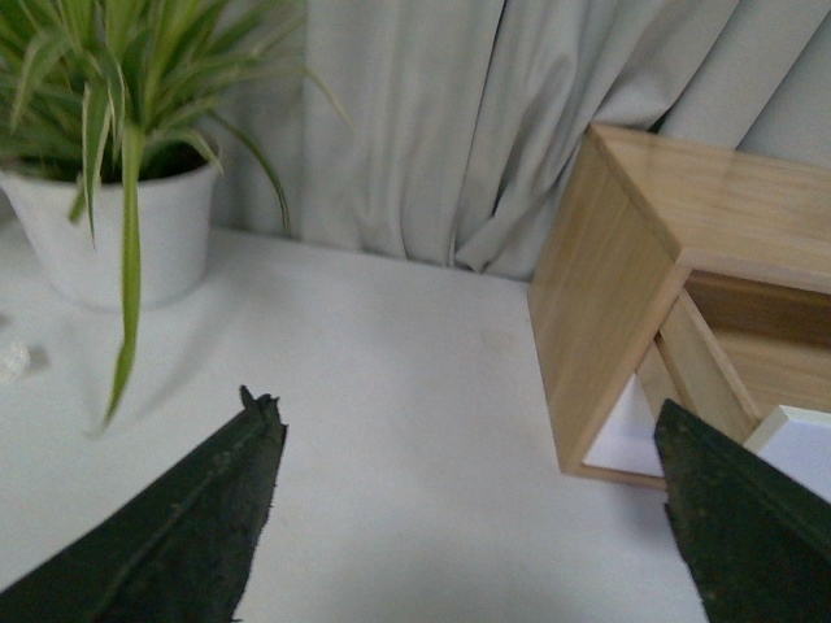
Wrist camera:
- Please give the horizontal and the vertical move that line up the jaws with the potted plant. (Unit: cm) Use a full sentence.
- For the TCP to aim directly at the potted plant, the required in-plane correction is 17.1 cm left and 3.9 cm up.
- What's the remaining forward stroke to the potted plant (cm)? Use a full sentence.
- The forward offset of the potted plant from the gripper's fingertips along the gripper's axis is 21.9 cm.
